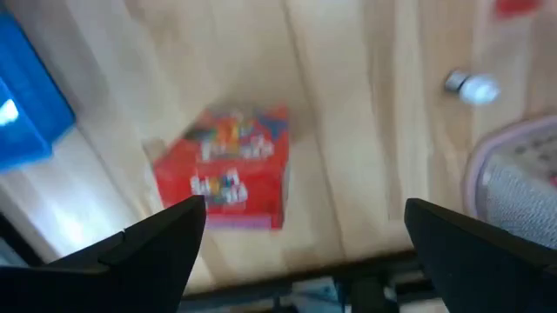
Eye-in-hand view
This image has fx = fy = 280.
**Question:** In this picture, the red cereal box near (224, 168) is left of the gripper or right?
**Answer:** Left

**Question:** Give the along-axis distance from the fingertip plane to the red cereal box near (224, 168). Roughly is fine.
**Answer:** 0.04 m

